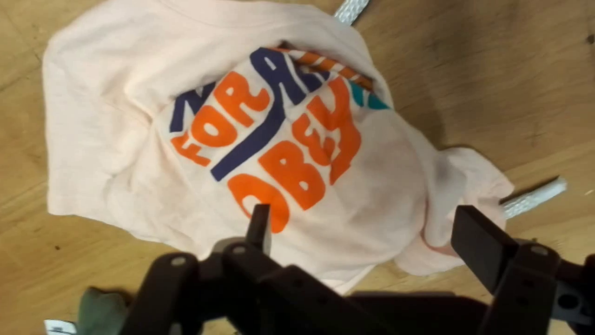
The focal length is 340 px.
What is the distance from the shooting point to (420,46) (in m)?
0.242

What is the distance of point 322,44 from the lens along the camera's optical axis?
0.217m

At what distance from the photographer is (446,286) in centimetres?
31.9

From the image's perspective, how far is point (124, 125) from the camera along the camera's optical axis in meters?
0.262

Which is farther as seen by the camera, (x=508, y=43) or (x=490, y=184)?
(x=490, y=184)

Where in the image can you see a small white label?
(61, 326)

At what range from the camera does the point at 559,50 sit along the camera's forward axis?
238 mm

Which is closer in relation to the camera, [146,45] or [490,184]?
[146,45]

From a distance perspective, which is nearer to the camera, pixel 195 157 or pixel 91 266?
pixel 195 157

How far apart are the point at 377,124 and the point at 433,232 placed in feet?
0.297

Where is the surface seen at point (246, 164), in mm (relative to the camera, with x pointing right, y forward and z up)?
(-37, 240, 4)

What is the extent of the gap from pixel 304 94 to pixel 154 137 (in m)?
0.118

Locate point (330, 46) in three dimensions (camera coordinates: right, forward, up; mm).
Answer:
(20, 216, 78)

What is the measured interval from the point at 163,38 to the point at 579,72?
0.292 meters

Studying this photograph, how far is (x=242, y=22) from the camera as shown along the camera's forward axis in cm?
21.9

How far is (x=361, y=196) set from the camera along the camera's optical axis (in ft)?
0.801

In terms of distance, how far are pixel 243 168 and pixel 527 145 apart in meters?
0.220

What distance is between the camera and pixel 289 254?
0.265 metres
